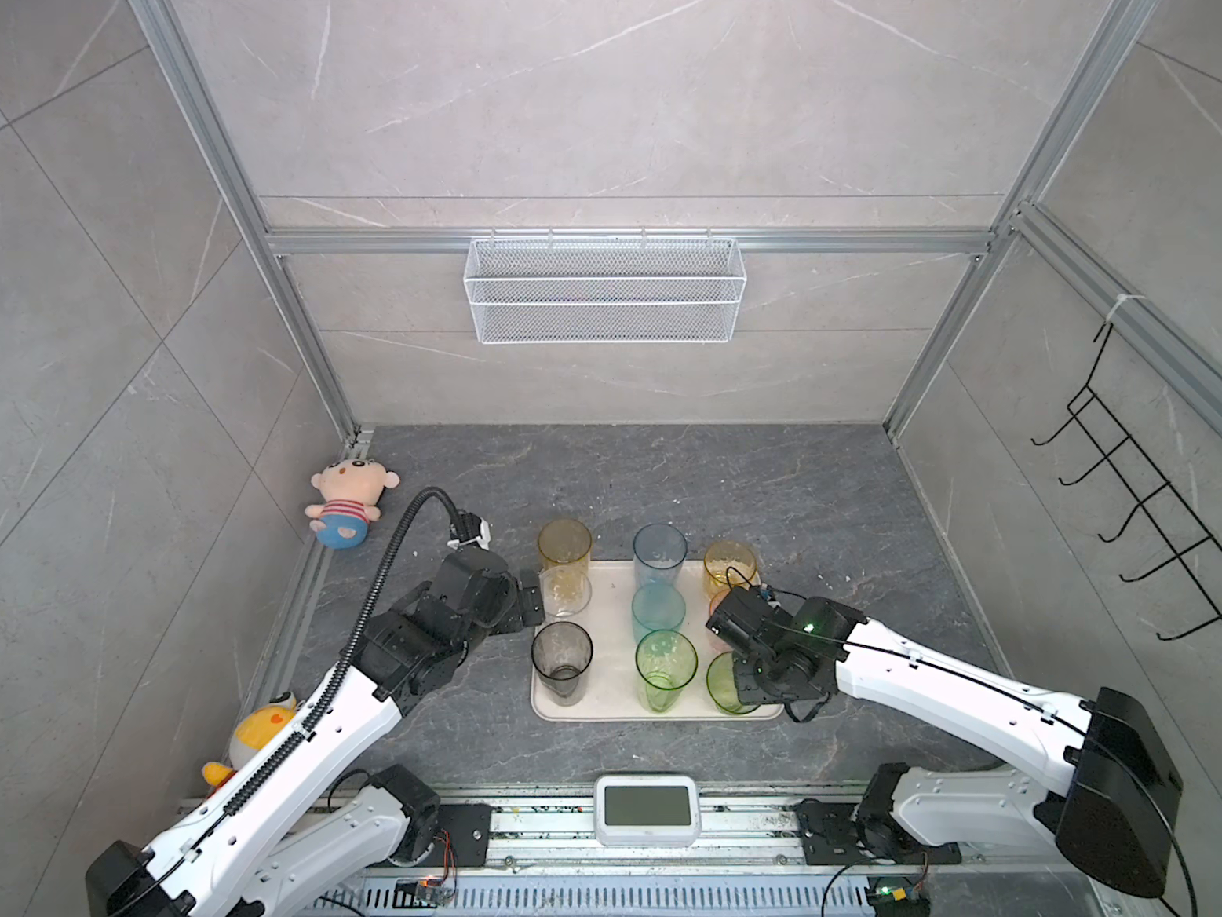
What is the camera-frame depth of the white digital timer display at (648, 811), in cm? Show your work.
Real size ≈ 13.5 cm
Opposite edges: (595, 811), (700, 811)
Apparent size = 700 − 595 = 105 px
Focal length ≈ 570 px
Depth = focal length × real size ÷ apparent size = 570 × 13.5 ÷ 105 = 73.3 cm
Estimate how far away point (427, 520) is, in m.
1.081
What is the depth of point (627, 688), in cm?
87.4
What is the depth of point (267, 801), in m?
0.422
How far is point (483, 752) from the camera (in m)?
0.820
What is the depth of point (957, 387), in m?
1.077
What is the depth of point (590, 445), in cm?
120.8
